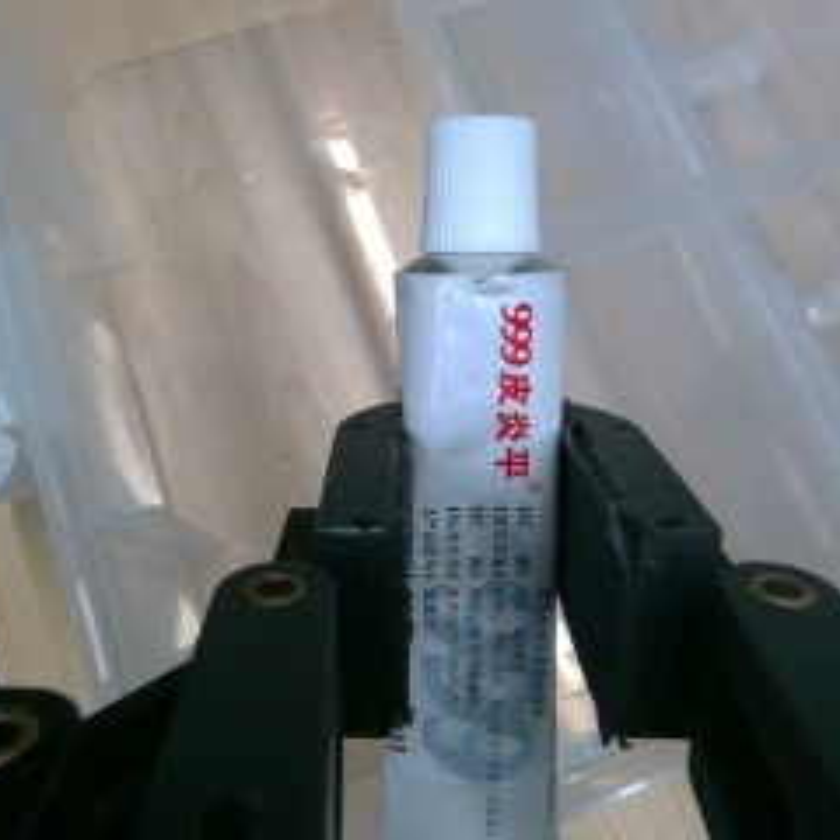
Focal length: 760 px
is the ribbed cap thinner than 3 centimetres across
Yes
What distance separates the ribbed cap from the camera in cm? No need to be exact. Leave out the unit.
10
